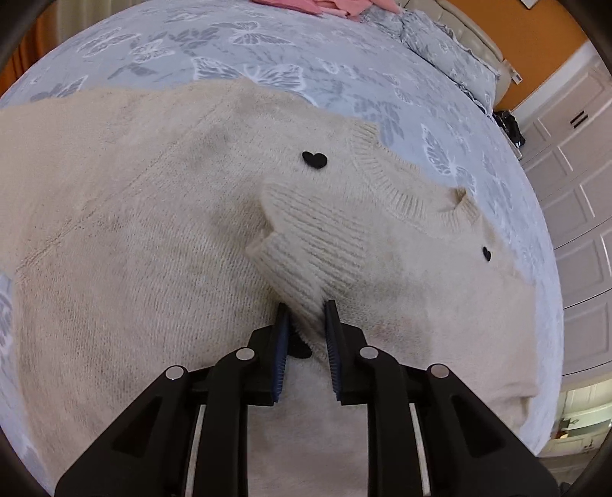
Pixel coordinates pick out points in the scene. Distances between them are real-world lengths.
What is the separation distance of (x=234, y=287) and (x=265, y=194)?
0.186 ft

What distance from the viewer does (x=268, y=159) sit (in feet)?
0.491

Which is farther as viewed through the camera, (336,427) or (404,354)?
(404,354)

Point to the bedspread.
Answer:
(230, 49)

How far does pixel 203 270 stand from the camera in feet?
0.356

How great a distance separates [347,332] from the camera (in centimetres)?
9.2

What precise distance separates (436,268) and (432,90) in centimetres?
57.6

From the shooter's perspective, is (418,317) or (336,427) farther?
(418,317)

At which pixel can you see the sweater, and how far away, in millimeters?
(153, 213), 107 millimeters

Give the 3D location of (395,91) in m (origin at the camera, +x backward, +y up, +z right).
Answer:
(-0.311, 0.267, 0.153)

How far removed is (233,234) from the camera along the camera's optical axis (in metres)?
0.121

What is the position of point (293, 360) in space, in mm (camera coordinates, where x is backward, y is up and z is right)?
(-110, -57, -6)

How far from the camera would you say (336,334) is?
9.0 centimetres

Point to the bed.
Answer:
(191, 49)

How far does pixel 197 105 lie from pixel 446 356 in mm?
270

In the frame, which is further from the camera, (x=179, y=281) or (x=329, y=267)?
(x=329, y=267)

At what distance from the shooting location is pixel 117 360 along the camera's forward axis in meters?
0.074

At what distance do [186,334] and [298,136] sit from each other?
0.156 meters

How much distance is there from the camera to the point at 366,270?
137 millimetres

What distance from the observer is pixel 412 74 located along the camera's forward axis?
0.444m
